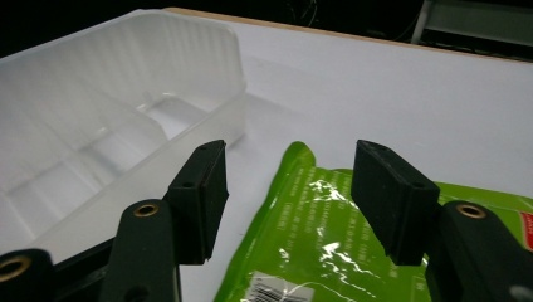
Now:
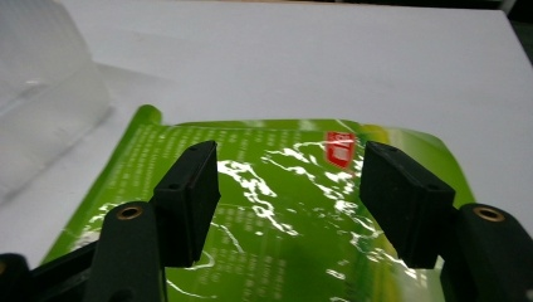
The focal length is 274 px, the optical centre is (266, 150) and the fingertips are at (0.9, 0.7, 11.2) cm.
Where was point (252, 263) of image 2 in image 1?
out of view
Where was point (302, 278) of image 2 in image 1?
out of view
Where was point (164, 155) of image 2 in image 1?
[339, 205]
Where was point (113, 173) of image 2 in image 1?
[280, 212]
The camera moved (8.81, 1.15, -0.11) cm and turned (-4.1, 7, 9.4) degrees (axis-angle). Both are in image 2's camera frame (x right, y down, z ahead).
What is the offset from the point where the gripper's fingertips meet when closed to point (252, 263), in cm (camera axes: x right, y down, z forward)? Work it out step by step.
Same point in image 1: out of view, so can't triangulate
Depth ≈ 13.2 cm
Right of the camera = (x - centre x) × depth / focal length = (252 - 266) × 13.2 / 274 = -0.7 cm
Down from the camera = (y - centre y) × depth / focal length = (263 - 150) × 13.2 / 274 = 5.4 cm
Offset = (right, down, depth) - fingertips = (-0.7, 5.4, 13.2) - (0.9, 0.7, 11.2) = (-1.6, 4.7, 2.0) cm
Would closing now pinch that exact spot? no
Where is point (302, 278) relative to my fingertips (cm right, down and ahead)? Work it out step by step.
Same point in image 1: out of view, so can't triangulate
Depth ≈ 12.5 cm
Right of the camera = (x - centre x) × depth / focal length = (302 - 266) × 12.5 / 274 = 1.6 cm
Down from the camera = (y - centre y) × depth / focal length = (278 - 150) × 12.5 / 274 = 5.8 cm
Offset = (right, down, depth) - fingertips = (1.6, 5.8, 12.5) - (0.9, 0.7, 11.2) = (0.7, 5.1, 1.3) cm
Would closing now pinch that exact spot? no
